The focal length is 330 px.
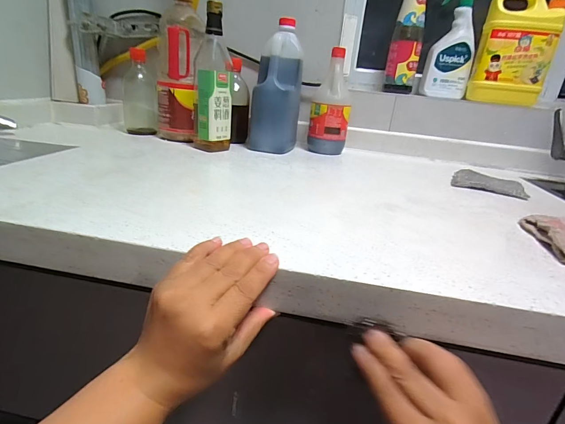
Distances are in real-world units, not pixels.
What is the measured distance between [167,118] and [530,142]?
0.814 meters

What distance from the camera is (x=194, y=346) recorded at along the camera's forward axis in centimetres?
22.4

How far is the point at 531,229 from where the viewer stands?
1.345 ft

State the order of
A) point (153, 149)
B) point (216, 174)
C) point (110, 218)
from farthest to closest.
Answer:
point (153, 149) → point (216, 174) → point (110, 218)

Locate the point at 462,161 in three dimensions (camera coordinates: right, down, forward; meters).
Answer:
(0.431, -0.121, 0.794)

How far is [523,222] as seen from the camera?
432 millimetres

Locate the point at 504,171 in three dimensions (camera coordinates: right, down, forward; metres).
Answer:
(0.520, -0.095, 0.776)

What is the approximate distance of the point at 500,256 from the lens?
34.2cm

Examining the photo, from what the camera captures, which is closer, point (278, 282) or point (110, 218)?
point (278, 282)

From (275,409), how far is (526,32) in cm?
88.3

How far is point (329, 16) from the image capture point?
75.2 cm

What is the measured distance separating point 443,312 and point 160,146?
57.1 centimetres

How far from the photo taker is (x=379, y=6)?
2.729 feet

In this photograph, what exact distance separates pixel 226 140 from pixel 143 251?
1.378 feet

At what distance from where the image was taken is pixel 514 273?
0.309m

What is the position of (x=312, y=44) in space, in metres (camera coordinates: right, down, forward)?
(0.071, -0.397, 0.782)

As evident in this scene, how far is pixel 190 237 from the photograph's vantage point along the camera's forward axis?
31.6 centimetres

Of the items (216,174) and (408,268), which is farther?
(216,174)

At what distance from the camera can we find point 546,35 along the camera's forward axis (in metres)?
0.700

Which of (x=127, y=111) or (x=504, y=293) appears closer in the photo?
(x=504, y=293)

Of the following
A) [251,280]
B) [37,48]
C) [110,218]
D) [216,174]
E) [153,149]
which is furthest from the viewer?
[37,48]

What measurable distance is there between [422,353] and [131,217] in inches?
11.78

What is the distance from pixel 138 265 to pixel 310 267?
15.7cm
